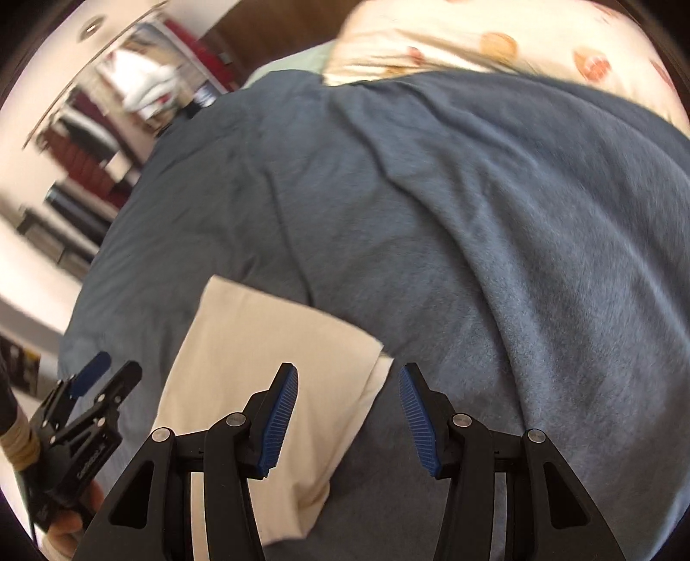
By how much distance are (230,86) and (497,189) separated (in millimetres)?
1457

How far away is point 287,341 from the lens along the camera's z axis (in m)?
0.203

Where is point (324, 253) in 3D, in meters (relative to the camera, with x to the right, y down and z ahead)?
(-0.021, -0.040, 0.232)

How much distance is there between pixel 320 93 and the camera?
0.358 m

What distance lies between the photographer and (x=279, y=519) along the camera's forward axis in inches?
5.21

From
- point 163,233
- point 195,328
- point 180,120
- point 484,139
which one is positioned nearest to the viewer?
point 484,139

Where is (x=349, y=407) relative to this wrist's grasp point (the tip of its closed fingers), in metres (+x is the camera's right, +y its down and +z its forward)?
(0.000, 0.033, 0.030)

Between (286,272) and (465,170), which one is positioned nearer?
(465,170)

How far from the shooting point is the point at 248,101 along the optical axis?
0.444 m

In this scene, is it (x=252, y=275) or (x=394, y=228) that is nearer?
(x=394, y=228)

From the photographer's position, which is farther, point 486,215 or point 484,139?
point 484,139

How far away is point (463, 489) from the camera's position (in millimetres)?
47

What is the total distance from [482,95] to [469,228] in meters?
0.176

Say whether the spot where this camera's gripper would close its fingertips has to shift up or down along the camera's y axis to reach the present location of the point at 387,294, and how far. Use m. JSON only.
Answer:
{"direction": "up", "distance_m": 0.039}

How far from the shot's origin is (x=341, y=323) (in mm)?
194

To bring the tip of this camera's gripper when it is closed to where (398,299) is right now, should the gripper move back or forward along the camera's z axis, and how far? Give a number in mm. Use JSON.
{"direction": "forward", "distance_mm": 54}

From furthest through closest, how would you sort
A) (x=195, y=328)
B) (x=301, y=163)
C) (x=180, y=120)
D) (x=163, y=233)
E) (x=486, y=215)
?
(x=180, y=120) > (x=163, y=233) > (x=301, y=163) > (x=195, y=328) > (x=486, y=215)

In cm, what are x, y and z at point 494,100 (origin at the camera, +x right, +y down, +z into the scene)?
(14.9, -20.1, 18.3)

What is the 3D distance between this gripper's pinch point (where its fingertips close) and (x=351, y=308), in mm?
74

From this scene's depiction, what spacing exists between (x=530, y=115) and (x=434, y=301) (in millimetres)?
206

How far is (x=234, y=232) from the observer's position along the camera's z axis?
302 millimetres

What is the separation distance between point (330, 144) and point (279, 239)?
150mm

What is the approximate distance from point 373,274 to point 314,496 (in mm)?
169

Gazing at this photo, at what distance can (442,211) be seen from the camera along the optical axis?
188mm

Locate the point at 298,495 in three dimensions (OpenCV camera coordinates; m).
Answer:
(-0.034, 0.134, 0.142)

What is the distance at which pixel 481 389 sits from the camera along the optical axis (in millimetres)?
135

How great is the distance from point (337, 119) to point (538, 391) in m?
0.387
